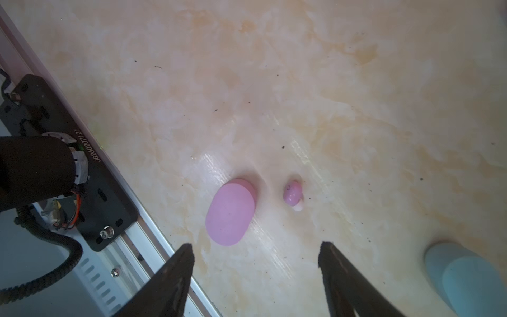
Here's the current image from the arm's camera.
teleop here, will the lilac bean-shaped plastic earbud fit between the pads at 2 inches open?
A) No
B) Yes
B
Estimate how far the lilac oval plastic charging case at (230, 213) lies from the cream marbled table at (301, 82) in the physical scene.
A) 5 inches
B) 2 inches
C) 4 inches
A
Camera-to-light blue oval case at (463, 276) range?
A) 34 inches
B) 10 inches
C) 6 inches
D) 19 inches
C
Can you measure the lilac bean-shaped plastic earbud at (292, 195) to the light blue oval case at (463, 276)?
A) 3 inches
B) 6 inches
B
